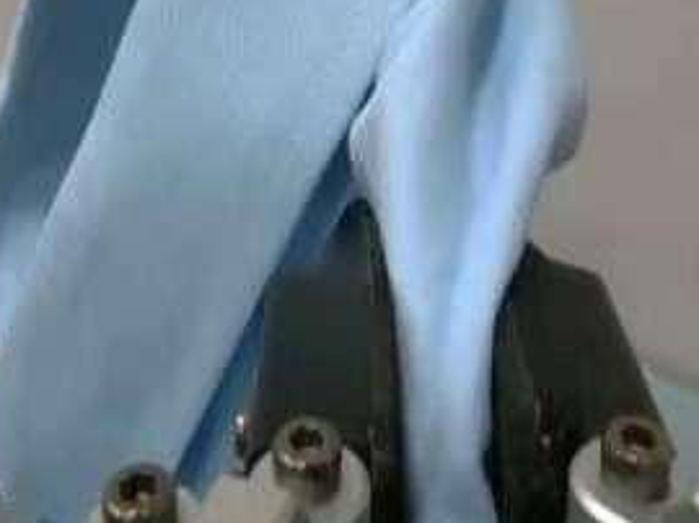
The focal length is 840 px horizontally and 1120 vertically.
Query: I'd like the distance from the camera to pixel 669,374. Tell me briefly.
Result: Approximately 0.708 metres.
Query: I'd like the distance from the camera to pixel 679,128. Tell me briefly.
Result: Approximately 0.627 metres.
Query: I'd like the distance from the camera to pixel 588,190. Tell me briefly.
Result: Approximately 0.670 metres.
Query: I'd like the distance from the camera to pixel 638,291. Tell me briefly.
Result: Approximately 0.686 metres.
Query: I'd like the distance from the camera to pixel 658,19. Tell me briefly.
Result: Approximately 0.606 metres.
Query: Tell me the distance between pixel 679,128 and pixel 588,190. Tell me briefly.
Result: They're about 0.077 metres apart.
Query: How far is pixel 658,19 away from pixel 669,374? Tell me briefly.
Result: 0.231 metres
